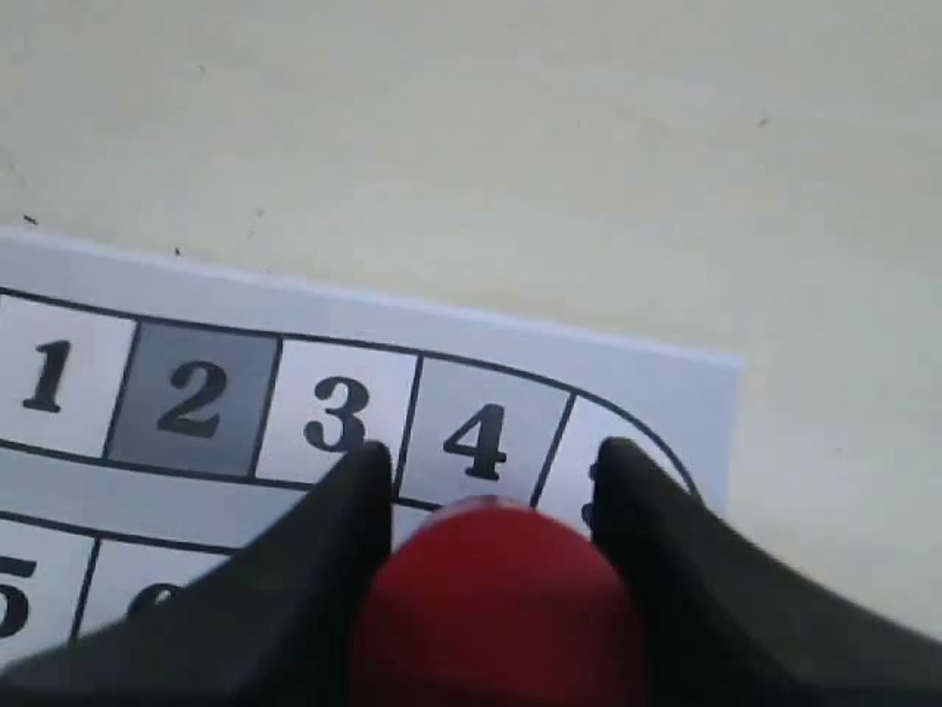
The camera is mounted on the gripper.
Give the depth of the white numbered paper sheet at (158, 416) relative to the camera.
23.2 cm

